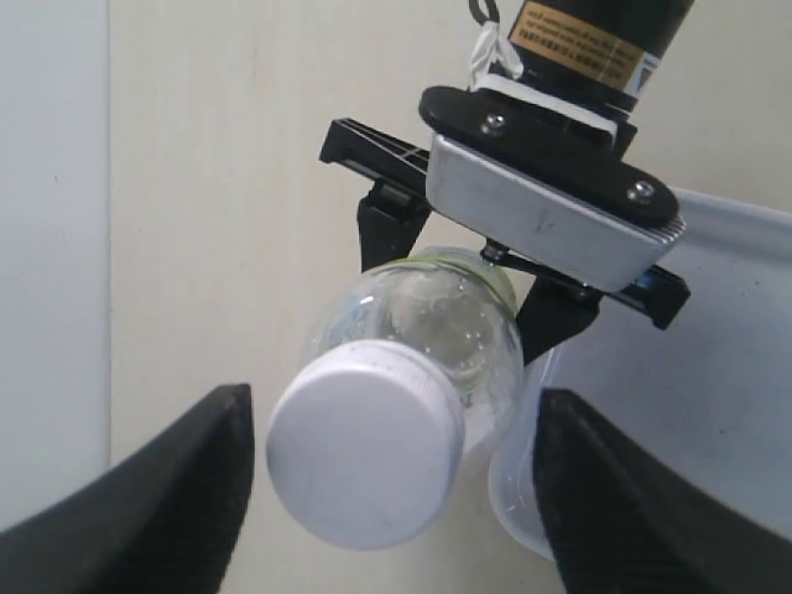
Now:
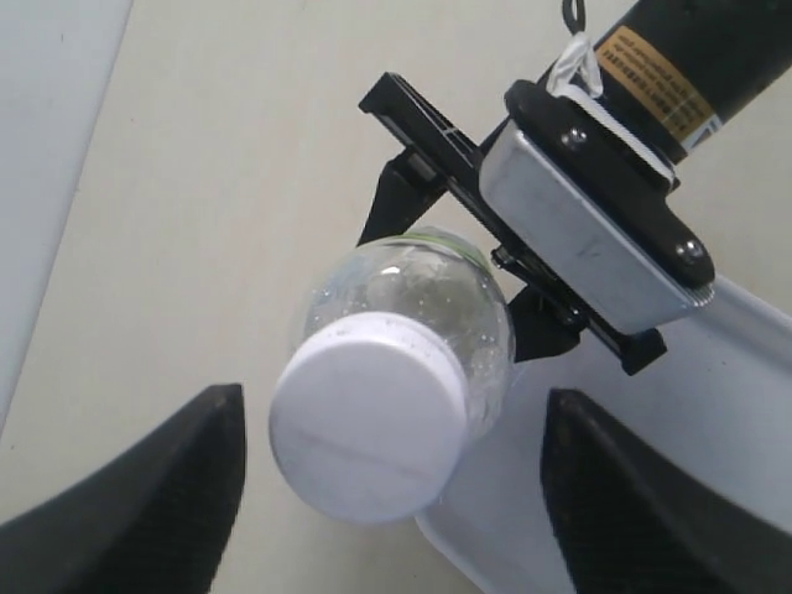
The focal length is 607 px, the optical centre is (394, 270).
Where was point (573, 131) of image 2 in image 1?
[489, 118]
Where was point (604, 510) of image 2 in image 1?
on the gripper
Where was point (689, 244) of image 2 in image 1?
[638, 186]
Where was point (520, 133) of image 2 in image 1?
[440, 137]
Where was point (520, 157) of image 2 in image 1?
[447, 159]
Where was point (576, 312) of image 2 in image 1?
[584, 284]
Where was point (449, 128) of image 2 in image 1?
[410, 150]
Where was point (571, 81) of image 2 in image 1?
[489, 70]
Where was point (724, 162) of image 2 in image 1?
[700, 91]
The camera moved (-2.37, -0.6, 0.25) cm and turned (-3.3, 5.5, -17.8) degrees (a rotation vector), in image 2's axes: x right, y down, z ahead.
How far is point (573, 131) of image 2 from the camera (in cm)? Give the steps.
Match in image 1: (489, 118)
Lens distortion: small
Corrected for the turn = (489, 118) rotated by (3.3, -5.5, 17.8) degrees = (479, 111)
Parallax in x = 479 - 573 = -94 px
Pixels from centre = 479 - 394 = 85 px
Depth = (focal length * move right - pixels from centre * move ahead) / parallax = (607 * (-2.37) - 85 * 0.25) / (-94) = (-1438.59 - 21.25) / (-94) = -1459.84 / (-94) = 15.5 cm
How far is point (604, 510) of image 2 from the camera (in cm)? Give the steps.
Match in image 1: it moves with the camera, so can't triangulate
Estimated depth: about 9.1 cm
